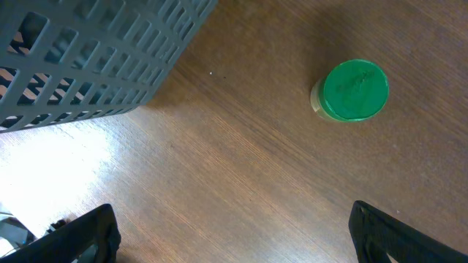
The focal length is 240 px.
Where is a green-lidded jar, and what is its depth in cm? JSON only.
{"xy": [348, 94], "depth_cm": 25.3}
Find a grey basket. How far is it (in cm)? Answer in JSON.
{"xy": [90, 54], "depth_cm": 18.3}
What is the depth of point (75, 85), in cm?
19.1
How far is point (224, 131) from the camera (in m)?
0.362
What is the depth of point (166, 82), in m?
0.372
